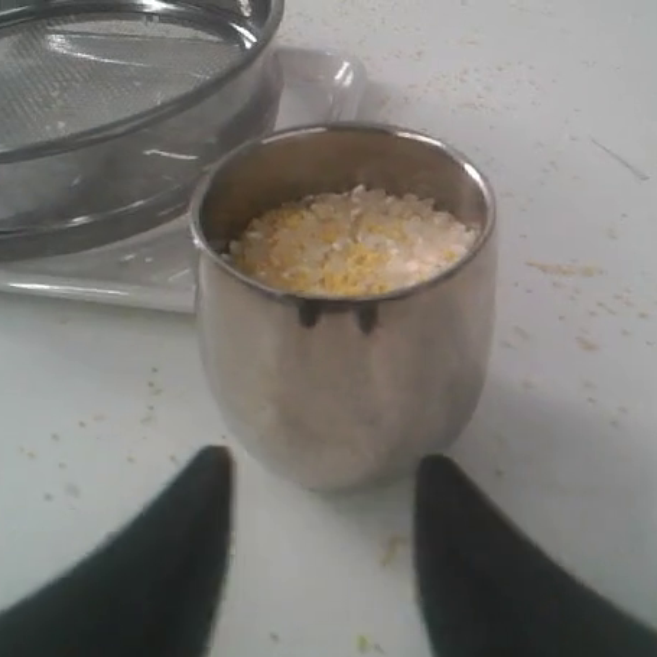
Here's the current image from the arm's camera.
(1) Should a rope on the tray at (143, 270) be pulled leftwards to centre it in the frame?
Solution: no
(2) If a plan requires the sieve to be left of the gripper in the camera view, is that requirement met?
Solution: yes
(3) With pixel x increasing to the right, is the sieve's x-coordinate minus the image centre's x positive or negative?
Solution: negative
